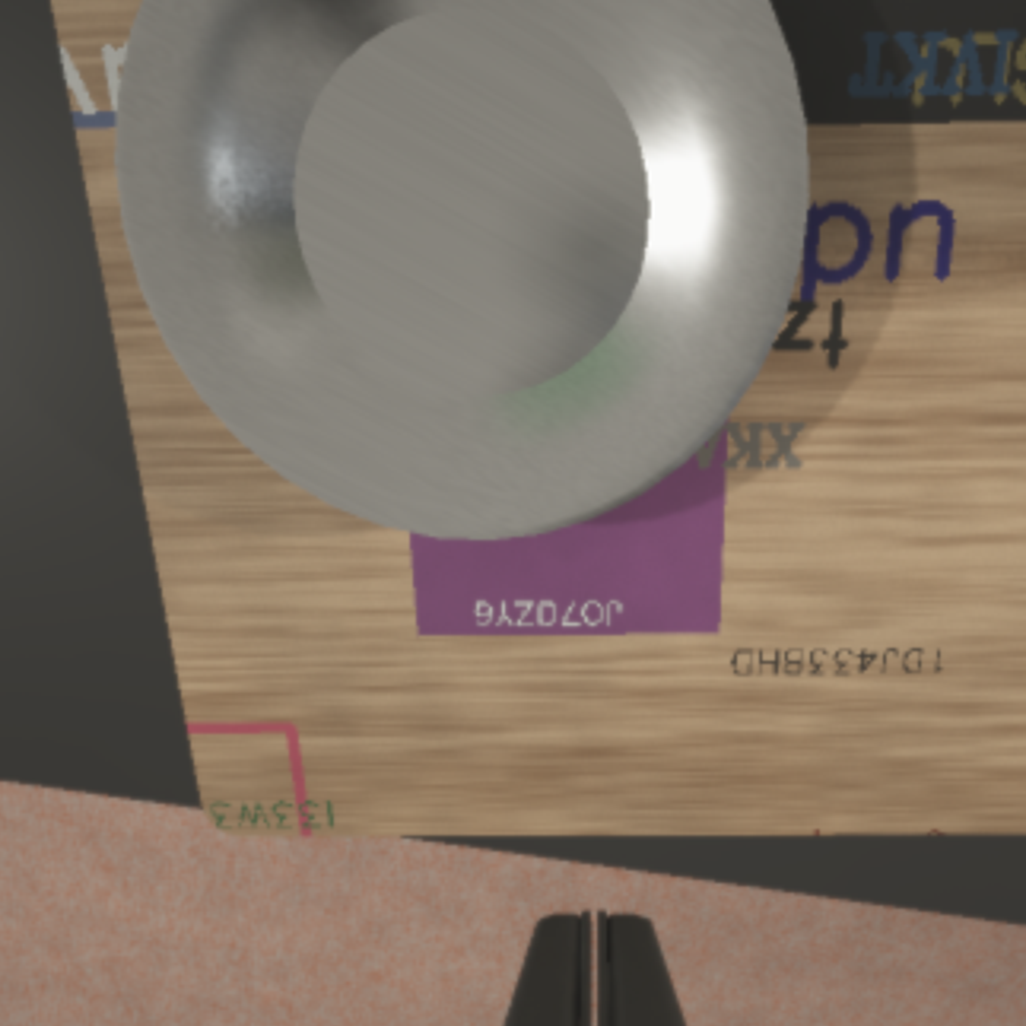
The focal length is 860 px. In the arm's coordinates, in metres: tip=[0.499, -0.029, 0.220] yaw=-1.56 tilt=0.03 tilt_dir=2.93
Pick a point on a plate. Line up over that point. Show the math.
Plate: pixel (462, 163)
Going straight down, the gripper lands at: (595, 616)
Offset right in the picture ≈ -0.031 m
Offset up in the picture ≈ 0.113 m
Picture right, in the arm's axes = (cos(yaw), sin(yaw)) = (cos(-1.56), sin(-1.56)) = (0.011, -1.000)
Picture up, in the arm's axes = (-sin(yaw), cos(yaw)) = (1.000, 0.011)
Move = offset right × picture right + offset up × picture up = -0.031 × (0.011, -1.000) + 0.113 × (1.000, 0.011) = (0.113, 0.032) m
New position = tip + move = (0.499, -0.029) + (0.113, 0.032) = (0.612, 0.003) m
Distance to move = √(0.113² + 0.032²) = 0.117 m
Lined up to begin with (within 0.02 m)? 0.117 ≥ 0.02, so no
